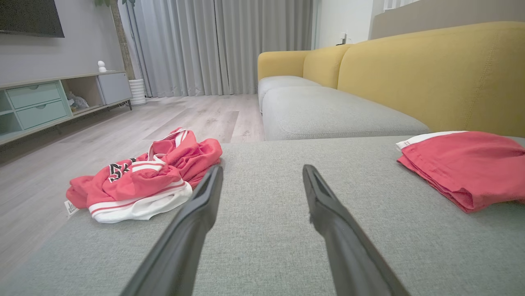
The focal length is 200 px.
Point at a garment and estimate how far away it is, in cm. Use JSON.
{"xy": [143, 176], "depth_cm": 25.4}
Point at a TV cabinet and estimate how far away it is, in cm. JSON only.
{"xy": [49, 102], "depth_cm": 154.2}
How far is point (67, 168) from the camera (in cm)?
120.2
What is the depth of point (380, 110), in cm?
80.8
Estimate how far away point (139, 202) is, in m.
0.252
